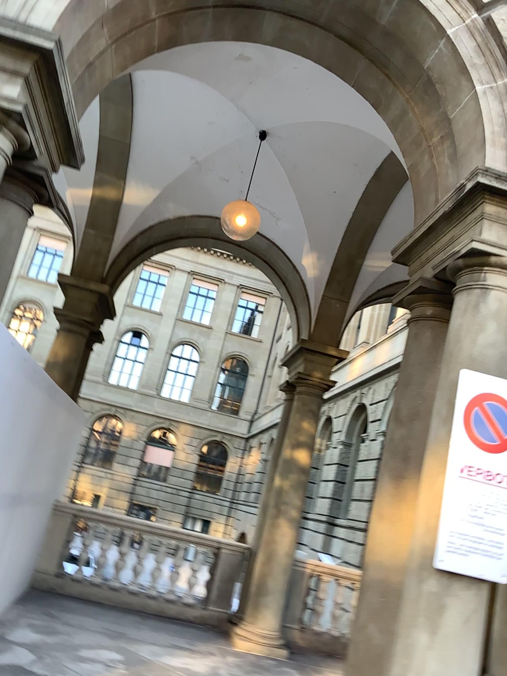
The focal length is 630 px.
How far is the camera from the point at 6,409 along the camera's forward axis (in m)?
4.22

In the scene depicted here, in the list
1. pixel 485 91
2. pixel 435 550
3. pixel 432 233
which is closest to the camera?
pixel 435 550

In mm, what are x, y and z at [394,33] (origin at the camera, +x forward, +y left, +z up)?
(4141, -937, 2026)

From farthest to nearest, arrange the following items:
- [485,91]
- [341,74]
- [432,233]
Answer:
[341,74]
[432,233]
[485,91]

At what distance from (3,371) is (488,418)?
9.43 feet

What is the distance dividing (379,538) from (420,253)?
1.81 metres

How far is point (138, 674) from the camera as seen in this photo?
4.76m

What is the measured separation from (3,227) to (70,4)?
1.33m

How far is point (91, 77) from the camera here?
14.0 ft

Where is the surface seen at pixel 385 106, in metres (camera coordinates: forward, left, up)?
(4.76, -1.01, 1.77)

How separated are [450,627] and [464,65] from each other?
3.16 metres

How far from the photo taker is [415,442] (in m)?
3.73

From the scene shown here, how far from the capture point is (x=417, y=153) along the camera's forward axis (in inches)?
178

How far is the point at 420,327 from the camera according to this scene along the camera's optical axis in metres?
3.97

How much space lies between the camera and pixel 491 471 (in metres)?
3.19

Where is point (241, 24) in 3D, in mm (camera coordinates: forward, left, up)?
(4561, 89, 2293)

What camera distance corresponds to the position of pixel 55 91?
3648 millimetres

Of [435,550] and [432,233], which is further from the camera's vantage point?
[432,233]

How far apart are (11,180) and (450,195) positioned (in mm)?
2660

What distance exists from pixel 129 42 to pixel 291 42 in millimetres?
1240

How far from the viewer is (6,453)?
4526 millimetres

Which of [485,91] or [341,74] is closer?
[485,91]

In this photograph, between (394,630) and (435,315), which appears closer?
(394,630)
